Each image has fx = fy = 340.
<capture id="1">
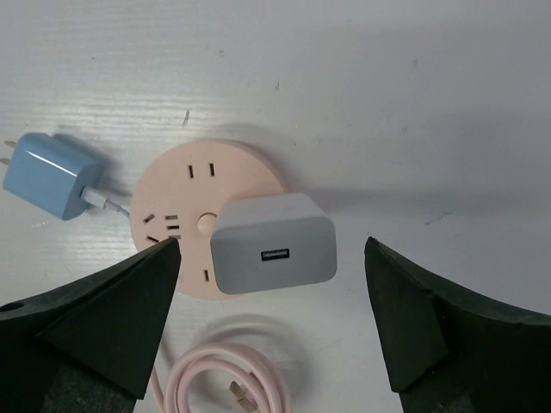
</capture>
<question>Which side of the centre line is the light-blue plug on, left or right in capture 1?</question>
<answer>left</answer>
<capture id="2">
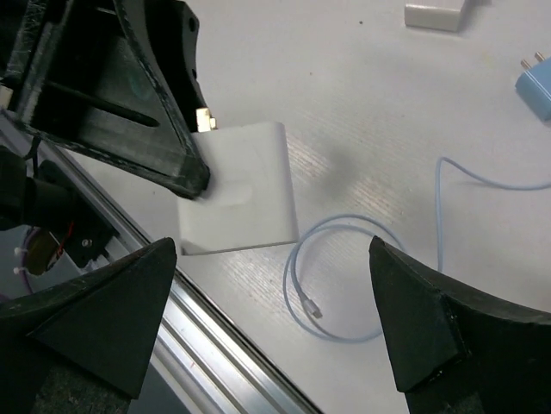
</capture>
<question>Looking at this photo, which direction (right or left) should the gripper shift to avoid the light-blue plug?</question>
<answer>left</answer>
